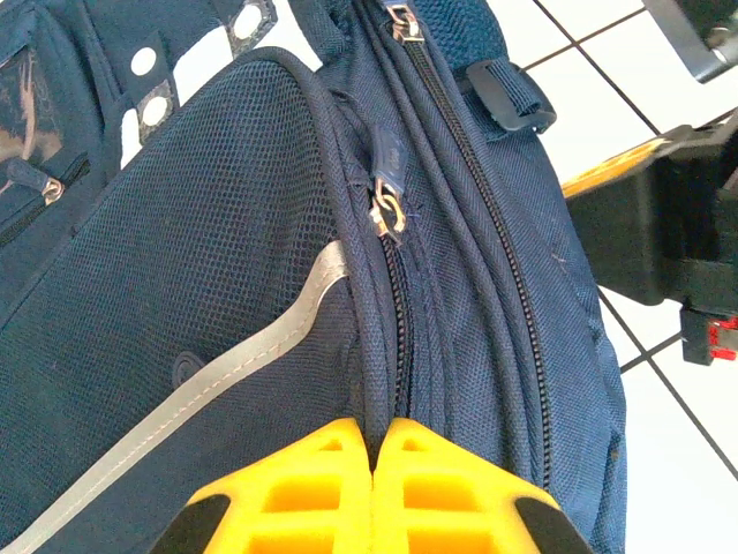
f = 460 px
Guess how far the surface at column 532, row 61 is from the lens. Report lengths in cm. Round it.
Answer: 33
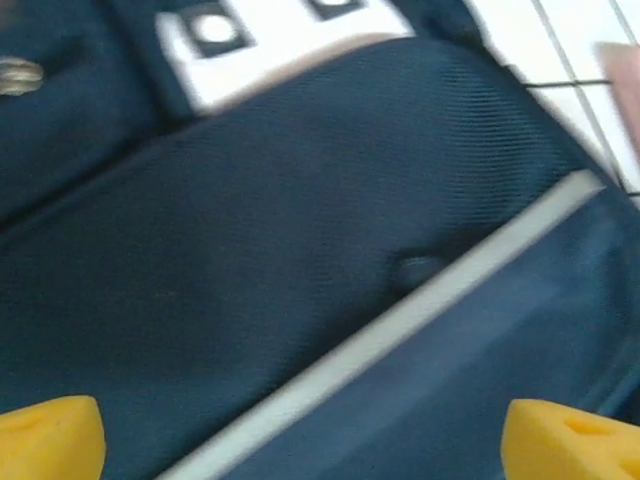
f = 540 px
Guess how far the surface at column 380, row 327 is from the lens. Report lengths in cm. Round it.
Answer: 19
